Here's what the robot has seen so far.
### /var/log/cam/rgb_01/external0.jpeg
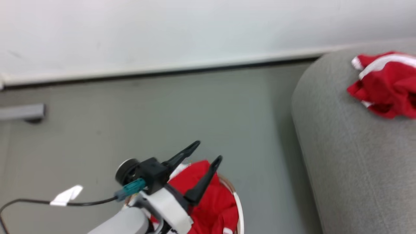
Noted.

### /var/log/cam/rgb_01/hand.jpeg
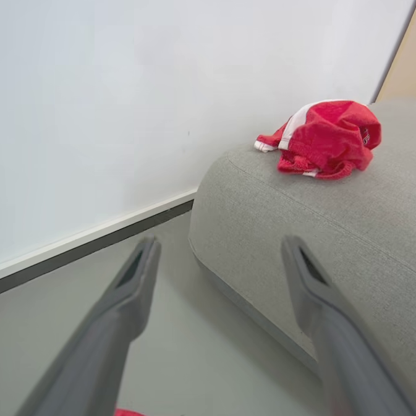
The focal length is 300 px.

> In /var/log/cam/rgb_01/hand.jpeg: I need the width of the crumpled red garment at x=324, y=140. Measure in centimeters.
11.4 cm
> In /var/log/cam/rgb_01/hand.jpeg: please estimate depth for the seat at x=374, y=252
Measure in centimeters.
40.0 cm
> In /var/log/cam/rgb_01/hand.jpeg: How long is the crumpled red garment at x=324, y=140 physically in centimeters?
19.9 cm
